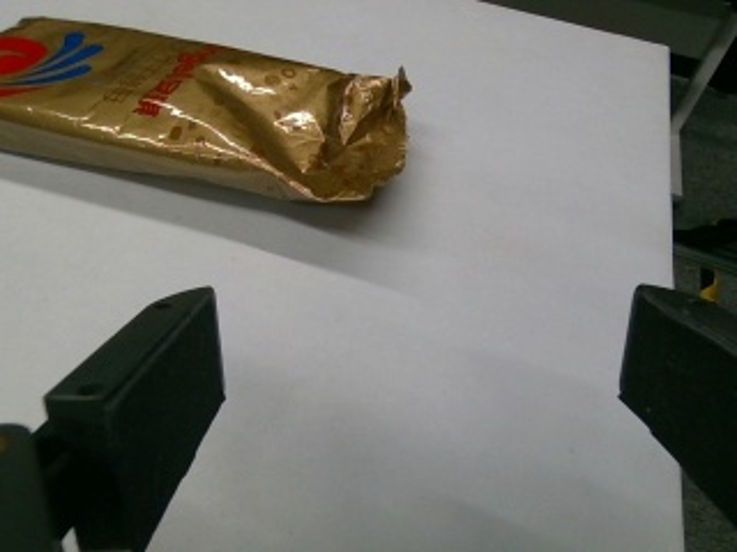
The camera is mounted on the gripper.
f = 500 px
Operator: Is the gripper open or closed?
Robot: Open
Operator: Estimate the distance between the camera and the packet at 166,104. Give it in cm. Round it.
Robot: About 18cm.
Operator: Give me the range from the camera to the point at 652,472. Give it in cm. Round it.
Robot: About 14cm.
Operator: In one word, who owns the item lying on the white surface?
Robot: Unknown
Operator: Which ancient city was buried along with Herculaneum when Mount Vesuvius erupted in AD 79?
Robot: Pompeii
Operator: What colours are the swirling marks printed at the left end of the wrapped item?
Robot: Red and blue
